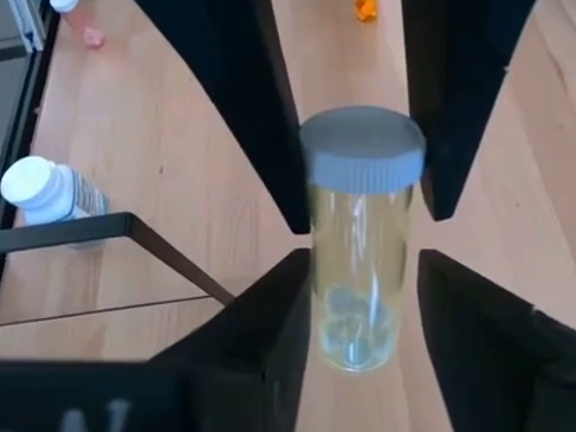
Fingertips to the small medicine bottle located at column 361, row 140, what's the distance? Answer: Estimated at 3.7cm.
